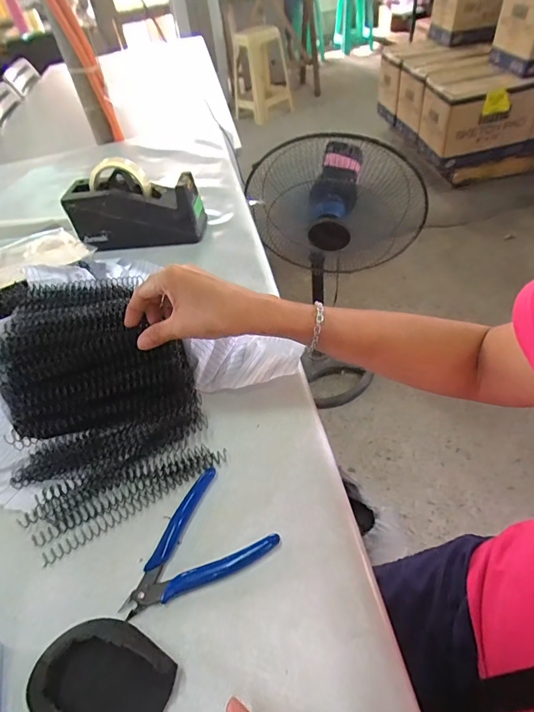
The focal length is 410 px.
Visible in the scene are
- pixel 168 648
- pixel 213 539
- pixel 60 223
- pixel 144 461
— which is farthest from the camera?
pixel 60 223

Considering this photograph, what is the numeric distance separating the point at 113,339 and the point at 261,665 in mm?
297

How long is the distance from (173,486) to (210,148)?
0.784 meters

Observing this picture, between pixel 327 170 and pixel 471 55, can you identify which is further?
pixel 471 55

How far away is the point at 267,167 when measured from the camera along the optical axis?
0.838m

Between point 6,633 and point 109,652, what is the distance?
0.317 feet

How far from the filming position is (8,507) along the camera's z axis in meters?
0.368

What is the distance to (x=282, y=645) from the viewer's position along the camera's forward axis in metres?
0.284

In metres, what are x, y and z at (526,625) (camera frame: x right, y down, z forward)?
(0.211, 0.219, 0.337)

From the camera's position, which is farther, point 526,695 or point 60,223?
point 60,223

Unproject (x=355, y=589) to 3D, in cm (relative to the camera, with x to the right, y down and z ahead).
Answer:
(6.5, 17.2, 30.3)

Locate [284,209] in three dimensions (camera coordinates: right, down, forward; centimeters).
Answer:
(4.1, -33.3, 93.8)

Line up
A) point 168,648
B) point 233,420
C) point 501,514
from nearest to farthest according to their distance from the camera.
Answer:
point 168,648 < point 233,420 < point 501,514

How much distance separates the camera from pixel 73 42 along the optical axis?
87.6cm

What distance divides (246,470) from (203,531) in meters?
0.063

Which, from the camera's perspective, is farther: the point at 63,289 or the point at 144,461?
the point at 63,289

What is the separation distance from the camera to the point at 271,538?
0.327 metres

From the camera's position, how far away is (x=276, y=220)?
0.979 metres

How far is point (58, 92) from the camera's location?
1789 millimetres

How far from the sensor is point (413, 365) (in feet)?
1.238

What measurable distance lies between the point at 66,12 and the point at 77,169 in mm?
289

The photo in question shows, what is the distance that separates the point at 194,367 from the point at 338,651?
0.286 metres

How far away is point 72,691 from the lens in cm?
25.9
